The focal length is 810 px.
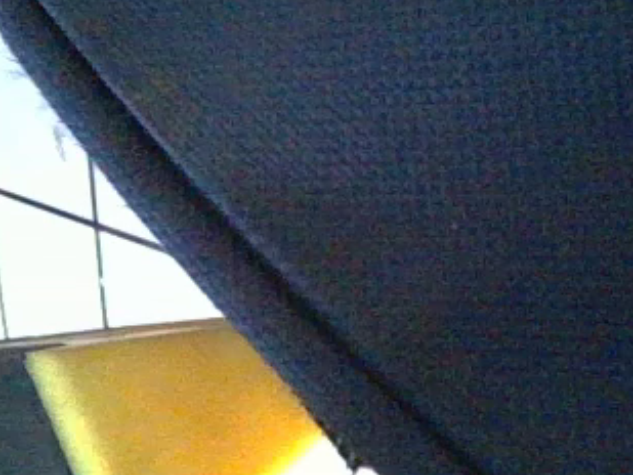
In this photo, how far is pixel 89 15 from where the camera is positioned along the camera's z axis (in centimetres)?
7.5

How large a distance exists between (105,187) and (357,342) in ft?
1.116

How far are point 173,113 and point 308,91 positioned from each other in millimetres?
12

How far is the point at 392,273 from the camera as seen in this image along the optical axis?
6.6 cm

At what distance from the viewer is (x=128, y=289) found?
0.395 metres

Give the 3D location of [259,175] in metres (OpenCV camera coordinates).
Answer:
(-0.005, -0.005, 0.067)

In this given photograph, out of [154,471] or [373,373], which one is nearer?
[373,373]

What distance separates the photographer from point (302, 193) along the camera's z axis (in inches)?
2.62

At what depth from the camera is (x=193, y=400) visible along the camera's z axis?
0.111 metres

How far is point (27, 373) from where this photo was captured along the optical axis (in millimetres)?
105

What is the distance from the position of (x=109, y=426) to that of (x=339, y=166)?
5.6 centimetres

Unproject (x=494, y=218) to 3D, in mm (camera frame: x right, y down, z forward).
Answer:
(14, -2, 64)

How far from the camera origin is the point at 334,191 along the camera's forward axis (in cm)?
6.6

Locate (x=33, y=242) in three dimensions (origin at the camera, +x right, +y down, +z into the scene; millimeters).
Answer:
(-150, 3, 440)

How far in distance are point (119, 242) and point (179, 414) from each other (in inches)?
11.42

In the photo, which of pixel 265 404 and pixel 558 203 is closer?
pixel 558 203

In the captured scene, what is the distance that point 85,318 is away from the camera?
0.427 meters

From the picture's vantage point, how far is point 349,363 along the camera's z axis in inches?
2.55

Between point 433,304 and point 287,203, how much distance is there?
0.047ft
